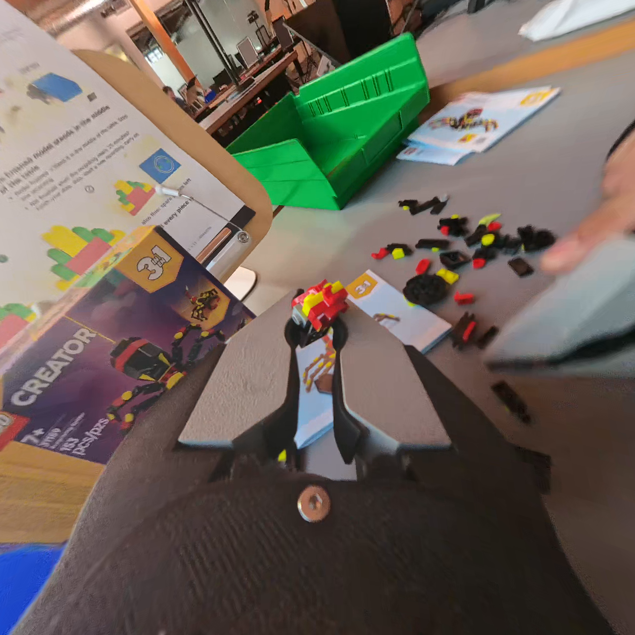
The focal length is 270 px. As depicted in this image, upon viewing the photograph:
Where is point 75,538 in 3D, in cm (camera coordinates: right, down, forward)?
(-4.4, 4.0, 4.8)

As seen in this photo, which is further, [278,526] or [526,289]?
[526,289]

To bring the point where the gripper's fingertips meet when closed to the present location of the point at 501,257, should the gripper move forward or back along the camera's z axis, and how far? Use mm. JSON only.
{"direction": "forward", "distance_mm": 47}

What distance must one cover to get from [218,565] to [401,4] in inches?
42.54

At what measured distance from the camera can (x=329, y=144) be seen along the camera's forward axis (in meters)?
0.539

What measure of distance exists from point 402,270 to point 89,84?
338mm

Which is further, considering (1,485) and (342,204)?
(342,204)

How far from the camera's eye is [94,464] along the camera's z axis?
0.176m

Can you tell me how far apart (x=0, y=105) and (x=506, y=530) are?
40.8 centimetres

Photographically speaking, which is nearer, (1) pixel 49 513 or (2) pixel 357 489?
(2) pixel 357 489

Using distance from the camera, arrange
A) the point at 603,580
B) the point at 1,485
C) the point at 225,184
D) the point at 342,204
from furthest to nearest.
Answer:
the point at 342,204, the point at 225,184, the point at 1,485, the point at 603,580

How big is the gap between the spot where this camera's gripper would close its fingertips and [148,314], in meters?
0.119

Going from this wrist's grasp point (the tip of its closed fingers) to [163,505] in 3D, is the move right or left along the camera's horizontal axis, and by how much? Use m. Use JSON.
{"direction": "left", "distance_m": 0.030}

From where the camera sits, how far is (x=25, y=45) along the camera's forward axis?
0.769ft

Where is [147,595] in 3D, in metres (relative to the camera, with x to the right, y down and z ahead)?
(-0.025, 0.041, 0.040)

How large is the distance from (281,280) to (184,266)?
0.145m

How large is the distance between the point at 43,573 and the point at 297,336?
29.5 cm

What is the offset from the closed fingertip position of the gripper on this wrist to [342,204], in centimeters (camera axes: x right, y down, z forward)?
(3.4, -13.5, 20.4)

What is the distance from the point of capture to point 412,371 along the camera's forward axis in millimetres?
84

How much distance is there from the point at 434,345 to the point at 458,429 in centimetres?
12.5

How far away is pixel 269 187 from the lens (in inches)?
17.02

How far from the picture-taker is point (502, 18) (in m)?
0.413

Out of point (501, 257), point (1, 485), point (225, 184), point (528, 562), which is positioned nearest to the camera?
point (528, 562)

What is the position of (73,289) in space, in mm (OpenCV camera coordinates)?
(-162, -19, 177)

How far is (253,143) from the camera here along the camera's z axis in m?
0.509

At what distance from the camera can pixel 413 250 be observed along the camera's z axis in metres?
0.249

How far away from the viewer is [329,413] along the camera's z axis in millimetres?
187
